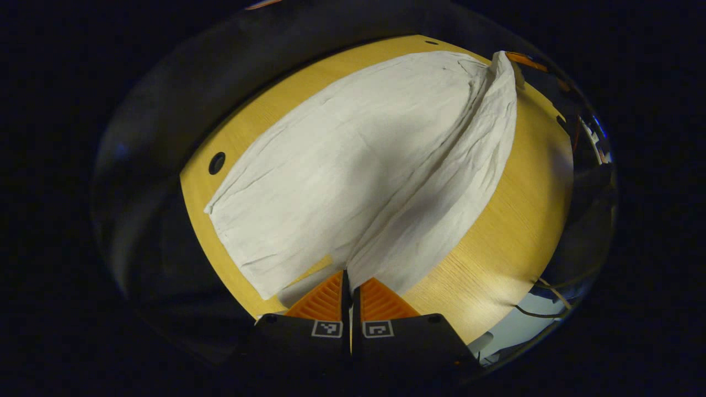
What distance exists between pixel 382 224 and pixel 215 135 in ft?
1.52

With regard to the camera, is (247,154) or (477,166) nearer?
(477,166)

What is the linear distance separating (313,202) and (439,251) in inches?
6.57

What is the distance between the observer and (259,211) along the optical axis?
225 mm

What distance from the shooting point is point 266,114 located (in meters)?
0.30

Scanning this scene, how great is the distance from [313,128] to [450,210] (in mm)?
232

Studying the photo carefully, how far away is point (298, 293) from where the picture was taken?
0.19 meters

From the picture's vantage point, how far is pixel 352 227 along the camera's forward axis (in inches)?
8.16

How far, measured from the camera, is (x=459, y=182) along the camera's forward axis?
180 mm

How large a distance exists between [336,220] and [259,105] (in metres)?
0.36

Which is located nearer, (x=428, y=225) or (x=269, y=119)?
(x=428, y=225)

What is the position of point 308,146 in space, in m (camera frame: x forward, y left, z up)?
(0.240, 0.064, 0.092)

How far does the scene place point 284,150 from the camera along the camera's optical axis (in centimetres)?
24.3

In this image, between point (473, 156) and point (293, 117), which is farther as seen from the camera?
point (293, 117)

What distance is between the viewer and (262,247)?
21.4 cm

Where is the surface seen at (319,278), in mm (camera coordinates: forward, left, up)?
(191, 40, -105)

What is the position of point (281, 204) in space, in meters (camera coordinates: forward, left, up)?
(0.224, 0.096, -0.004)

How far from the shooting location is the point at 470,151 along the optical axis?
18.3 centimetres

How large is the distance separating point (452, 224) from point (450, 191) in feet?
0.14

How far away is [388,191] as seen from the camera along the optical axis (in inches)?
8.30

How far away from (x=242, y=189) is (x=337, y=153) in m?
0.16
